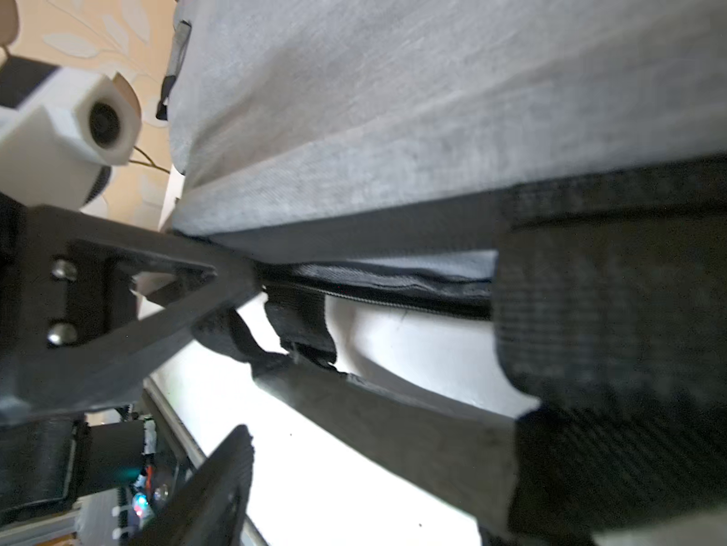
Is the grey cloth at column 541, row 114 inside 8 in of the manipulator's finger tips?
yes
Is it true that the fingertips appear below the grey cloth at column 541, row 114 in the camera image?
yes
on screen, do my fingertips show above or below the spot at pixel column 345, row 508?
above
